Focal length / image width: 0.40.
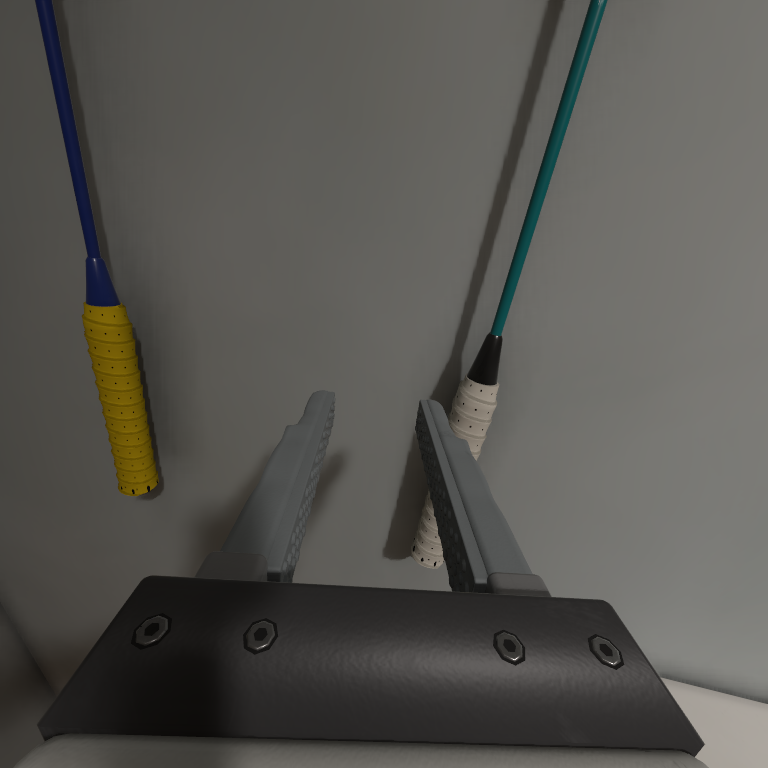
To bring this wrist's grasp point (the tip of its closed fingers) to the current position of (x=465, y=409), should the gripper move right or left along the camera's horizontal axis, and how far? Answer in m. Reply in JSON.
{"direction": "right", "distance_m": 0.059}

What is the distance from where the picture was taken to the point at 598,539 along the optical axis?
1.022ft

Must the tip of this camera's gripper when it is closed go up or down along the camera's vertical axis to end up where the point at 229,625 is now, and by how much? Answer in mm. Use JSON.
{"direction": "down", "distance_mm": 22}

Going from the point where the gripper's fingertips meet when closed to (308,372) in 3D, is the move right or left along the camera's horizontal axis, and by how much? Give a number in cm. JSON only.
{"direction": "left", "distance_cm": 6.0}

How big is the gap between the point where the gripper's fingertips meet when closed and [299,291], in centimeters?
13.4

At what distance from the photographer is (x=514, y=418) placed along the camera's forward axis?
27.2 cm

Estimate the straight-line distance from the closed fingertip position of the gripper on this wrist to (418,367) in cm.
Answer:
10.6

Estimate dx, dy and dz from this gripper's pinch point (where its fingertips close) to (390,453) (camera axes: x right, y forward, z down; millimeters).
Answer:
(10, 137, 50)

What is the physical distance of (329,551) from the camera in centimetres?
37.5

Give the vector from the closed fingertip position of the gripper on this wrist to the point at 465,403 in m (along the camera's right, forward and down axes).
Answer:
(0.059, 0.057, 0.000)

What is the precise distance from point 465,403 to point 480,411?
0.037ft

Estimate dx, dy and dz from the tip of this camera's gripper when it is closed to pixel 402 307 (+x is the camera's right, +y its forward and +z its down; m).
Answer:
(0.018, 0.079, -0.070)

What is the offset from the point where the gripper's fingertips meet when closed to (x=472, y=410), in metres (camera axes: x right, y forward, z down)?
(0.063, 0.057, 0.004)

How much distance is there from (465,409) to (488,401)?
0.052 feet

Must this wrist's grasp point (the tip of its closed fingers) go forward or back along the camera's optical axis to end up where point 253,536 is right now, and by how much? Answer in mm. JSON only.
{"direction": "back", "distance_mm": 91}

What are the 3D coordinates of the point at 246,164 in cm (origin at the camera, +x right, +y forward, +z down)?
(-9.2, 22.2, -14.6)

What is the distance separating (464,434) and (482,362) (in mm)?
52

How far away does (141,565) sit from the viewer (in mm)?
442

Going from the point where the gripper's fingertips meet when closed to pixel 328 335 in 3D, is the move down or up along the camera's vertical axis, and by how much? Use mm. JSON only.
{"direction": "up", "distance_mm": 52}

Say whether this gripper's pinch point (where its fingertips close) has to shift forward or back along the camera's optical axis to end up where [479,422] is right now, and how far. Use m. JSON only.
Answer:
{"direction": "forward", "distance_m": 0.059}
